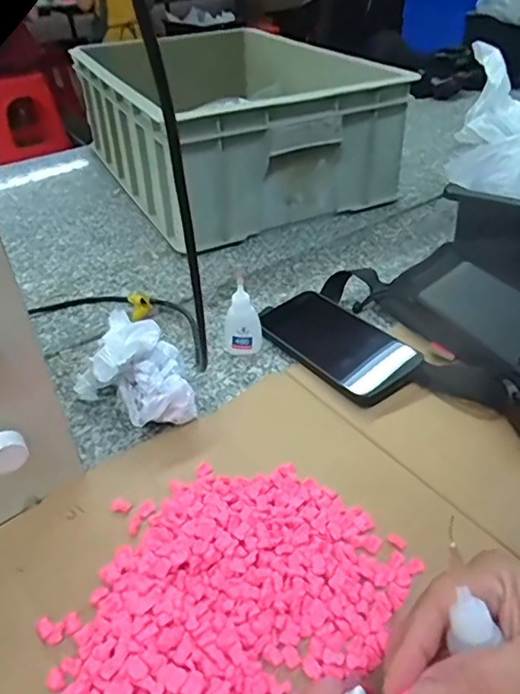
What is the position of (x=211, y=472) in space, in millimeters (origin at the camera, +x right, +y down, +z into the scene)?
(-36, 93, 406)

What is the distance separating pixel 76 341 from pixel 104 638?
0.322 m

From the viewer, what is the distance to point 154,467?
420mm

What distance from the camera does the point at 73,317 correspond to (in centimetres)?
59.4

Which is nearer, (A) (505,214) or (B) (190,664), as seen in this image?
(B) (190,664)

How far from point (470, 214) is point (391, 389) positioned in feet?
0.821

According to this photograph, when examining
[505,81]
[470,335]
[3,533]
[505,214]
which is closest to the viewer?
[3,533]

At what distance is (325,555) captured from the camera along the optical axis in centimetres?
34.8

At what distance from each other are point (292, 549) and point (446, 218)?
555mm

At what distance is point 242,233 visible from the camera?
2.350 feet

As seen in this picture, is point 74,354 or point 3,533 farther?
point 74,354

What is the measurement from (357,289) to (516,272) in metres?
0.171

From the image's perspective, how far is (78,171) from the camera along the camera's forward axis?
944 mm

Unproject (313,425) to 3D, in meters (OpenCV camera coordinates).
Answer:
(0.045, 0.065, 0.454)

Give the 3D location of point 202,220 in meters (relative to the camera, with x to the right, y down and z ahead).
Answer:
(-0.071, -0.157, 0.676)

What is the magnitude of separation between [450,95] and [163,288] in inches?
39.61

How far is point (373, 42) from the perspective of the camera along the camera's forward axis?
4.129ft

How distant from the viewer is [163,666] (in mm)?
286

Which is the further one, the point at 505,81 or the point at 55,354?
the point at 505,81

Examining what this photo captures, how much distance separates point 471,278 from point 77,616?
17.99 inches

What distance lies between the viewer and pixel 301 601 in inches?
12.64

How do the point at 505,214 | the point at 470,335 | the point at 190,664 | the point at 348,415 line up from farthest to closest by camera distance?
the point at 505,214, the point at 470,335, the point at 348,415, the point at 190,664

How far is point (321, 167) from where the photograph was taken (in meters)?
0.712
